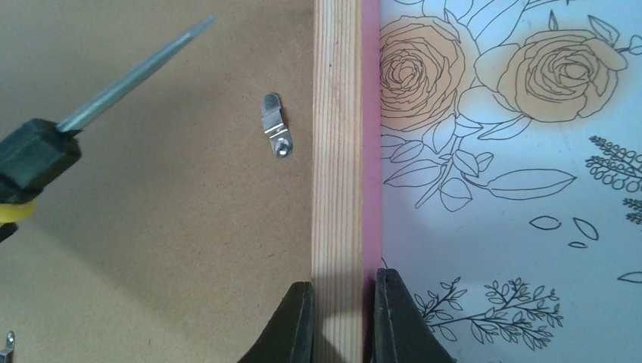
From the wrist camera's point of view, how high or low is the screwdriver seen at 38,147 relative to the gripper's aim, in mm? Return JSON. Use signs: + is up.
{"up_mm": 47}
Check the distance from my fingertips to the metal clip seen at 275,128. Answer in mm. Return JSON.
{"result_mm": 58}
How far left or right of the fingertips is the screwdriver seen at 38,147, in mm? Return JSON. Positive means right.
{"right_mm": -69}
